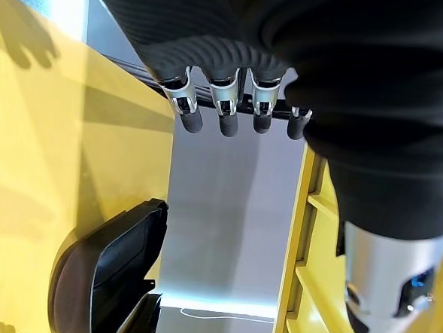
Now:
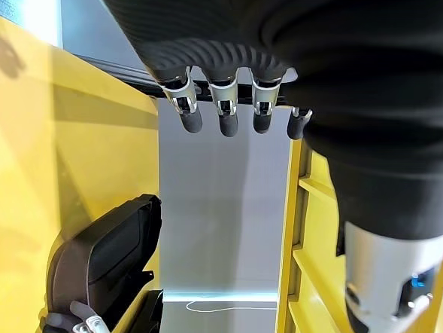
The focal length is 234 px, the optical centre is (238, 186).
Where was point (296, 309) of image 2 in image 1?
[294, 327]
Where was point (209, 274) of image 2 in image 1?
[207, 281]
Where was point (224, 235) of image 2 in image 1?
[225, 243]
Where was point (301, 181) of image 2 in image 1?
[310, 197]
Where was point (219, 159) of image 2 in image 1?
[227, 167]
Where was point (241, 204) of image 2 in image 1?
[245, 213]
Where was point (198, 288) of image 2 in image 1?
[195, 295]
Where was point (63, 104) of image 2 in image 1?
[92, 106]
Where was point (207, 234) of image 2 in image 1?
[209, 241]
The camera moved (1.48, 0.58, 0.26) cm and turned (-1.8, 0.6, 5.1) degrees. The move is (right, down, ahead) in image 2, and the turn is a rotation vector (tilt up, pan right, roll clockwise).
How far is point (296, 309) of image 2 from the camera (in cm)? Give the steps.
Match in image 1: (294, 327)
Lens distortion: small
Without the rotation = (294, 327) rotated by (1.8, -0.6, -5.1) degrees = (302, 312)
Disparity in x = 302 − 296 = 6 px, too small to triangulate
Estimated depth ≈ 52.9 cm
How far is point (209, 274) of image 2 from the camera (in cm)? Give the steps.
Match in image 1: (207, 281)
Lens distortion: small
Without the rotation = (207, 281) rotated by (1.8, -0.6, -5.1) degrees = (213, 275)
Disparity in x = 213 − 209 = 4 px, too small to triangulate
Estimated depth ≈ 94.7 cm
